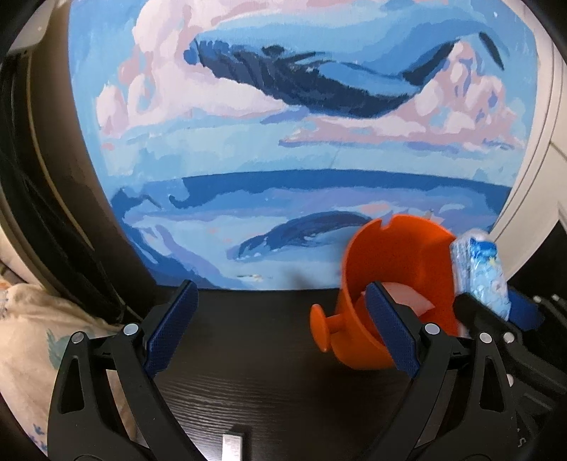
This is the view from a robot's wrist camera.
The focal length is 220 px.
delta depth the dark worktop located at <255, 383> vs the whale painting located at <284, 124>? Looks like 6cm.
i need the depth for pixel <172, 229> Roughly 21cm from the viewpoint.
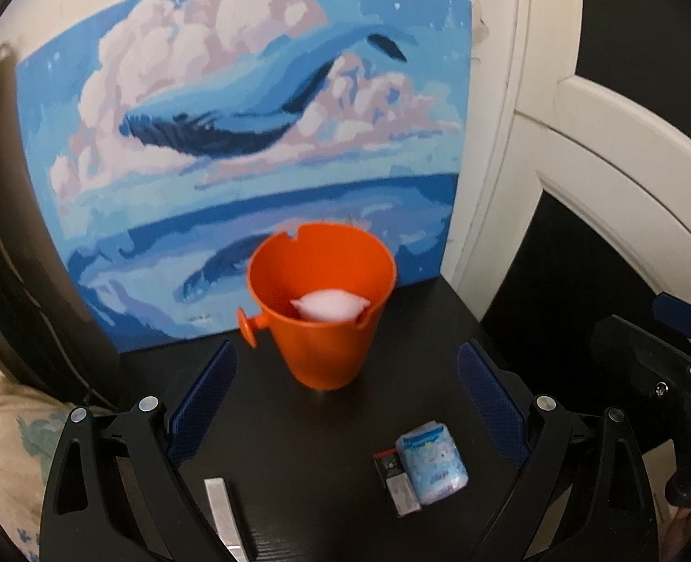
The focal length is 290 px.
i need the depth for the whale painting located at <257, 133> Roughly 22cm from the viewpoint.
